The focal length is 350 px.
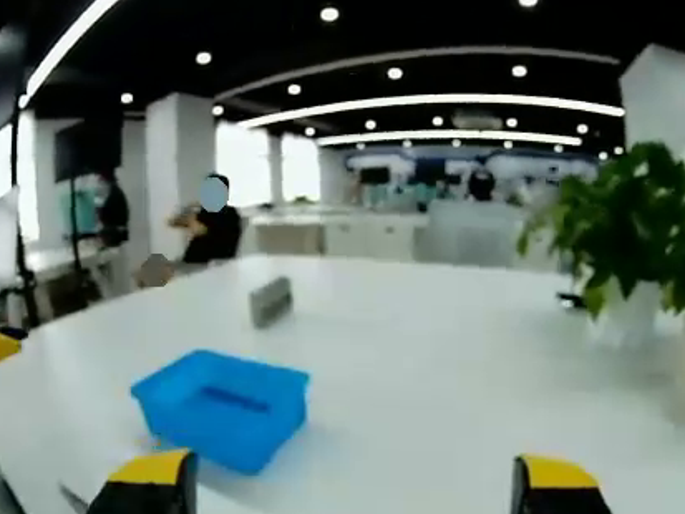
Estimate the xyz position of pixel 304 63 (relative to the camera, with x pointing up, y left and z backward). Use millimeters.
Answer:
(2230, 445, -3582)

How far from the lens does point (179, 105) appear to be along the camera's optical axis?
3.505 metres

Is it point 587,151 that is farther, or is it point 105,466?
point 587,151

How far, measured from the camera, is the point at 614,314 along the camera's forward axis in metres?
0.416

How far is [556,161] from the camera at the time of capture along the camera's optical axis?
14.078ft

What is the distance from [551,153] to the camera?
14.113ft

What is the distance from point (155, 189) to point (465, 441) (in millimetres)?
4273

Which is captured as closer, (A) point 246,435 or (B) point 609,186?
(A) point 246,435

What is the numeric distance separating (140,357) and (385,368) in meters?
0.406

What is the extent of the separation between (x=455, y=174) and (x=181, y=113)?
3.800 metres

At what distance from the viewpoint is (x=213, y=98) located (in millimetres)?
3974

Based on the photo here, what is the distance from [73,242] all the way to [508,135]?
204.29 inches

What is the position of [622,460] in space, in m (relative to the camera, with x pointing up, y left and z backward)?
(-0.186, -0.266, -0.208)

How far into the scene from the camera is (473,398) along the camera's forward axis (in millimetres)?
364

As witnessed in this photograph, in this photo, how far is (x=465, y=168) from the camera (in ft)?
15.852

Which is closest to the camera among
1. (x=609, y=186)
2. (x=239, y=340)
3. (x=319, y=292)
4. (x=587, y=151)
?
(x=609, y=186)

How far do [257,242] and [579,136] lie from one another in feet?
15.268

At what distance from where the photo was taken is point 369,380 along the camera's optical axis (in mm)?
429

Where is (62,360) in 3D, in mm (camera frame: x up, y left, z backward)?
(-178, 523, -475)

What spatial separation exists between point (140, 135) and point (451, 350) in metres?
4.821

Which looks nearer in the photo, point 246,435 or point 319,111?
point 246,435

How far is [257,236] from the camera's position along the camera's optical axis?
332.8 centimetres

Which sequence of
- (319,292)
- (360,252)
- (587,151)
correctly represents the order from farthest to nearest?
(587,151) → (360,252) → (319,292)
